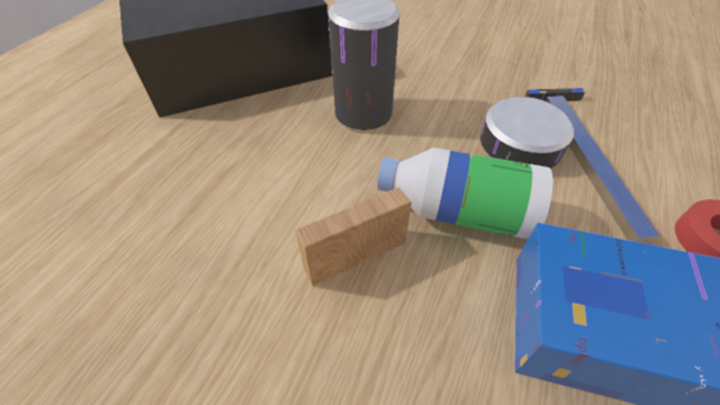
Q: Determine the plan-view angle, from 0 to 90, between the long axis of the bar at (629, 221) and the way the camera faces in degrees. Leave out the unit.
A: 5
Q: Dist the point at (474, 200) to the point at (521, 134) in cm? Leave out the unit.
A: 11.6
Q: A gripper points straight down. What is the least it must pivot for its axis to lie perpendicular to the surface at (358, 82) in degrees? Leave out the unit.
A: 90
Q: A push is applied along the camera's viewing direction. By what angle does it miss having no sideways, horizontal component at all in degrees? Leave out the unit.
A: 40
